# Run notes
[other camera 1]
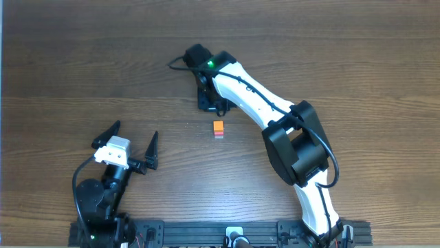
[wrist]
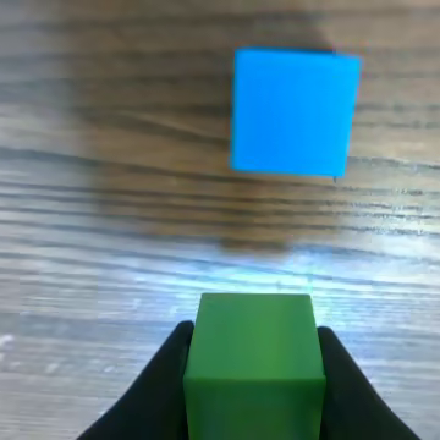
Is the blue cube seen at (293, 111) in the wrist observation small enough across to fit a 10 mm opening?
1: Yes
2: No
2

